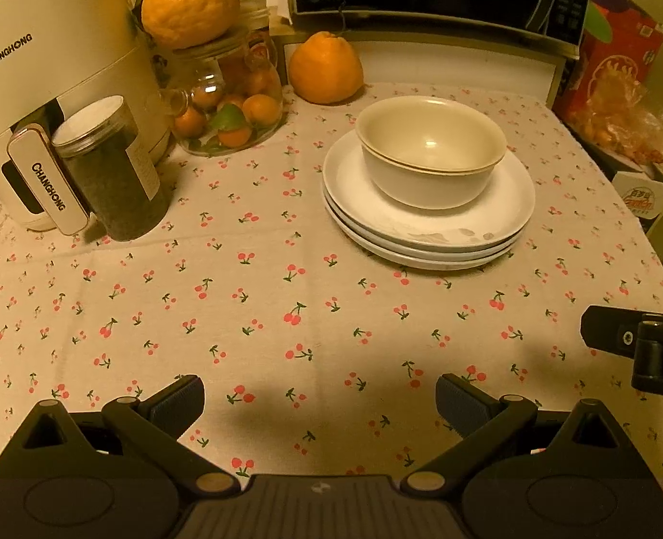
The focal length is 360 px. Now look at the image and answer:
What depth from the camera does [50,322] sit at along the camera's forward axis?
243 millimetres

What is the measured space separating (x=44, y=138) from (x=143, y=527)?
29.7 centimetres

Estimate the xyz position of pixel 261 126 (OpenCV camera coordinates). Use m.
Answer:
(-0.078, -0.163, 0.376)

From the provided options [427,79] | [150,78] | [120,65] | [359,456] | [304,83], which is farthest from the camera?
[427,79]

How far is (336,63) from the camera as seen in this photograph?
38.5cm

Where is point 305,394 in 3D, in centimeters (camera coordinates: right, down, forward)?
(-1.6, 7.7, 21.1)

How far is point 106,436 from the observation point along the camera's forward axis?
0.074 metres

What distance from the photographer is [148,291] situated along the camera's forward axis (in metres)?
0.261

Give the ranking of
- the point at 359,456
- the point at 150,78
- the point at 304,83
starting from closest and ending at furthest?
the point at 359,456, the point at 150,78, the point at 304,83

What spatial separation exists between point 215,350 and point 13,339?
22.2 centimetres

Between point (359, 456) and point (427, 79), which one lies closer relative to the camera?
point (359, 456)

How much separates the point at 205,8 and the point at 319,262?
0.255m

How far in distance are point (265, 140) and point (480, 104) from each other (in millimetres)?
323

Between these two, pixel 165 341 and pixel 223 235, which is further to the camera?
pixel 223 235

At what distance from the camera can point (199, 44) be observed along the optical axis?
0.283 meters

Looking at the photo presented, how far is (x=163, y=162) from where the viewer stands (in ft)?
1.219

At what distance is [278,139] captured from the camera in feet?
1.241

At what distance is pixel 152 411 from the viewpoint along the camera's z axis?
9.2 cm

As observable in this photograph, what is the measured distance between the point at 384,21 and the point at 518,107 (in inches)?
9.53

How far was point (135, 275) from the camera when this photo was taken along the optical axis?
0.272 meters

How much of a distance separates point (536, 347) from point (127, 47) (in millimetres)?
448

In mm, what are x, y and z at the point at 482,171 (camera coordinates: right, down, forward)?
(104, -68, 224)

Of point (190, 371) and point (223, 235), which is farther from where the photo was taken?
point (223, 235)
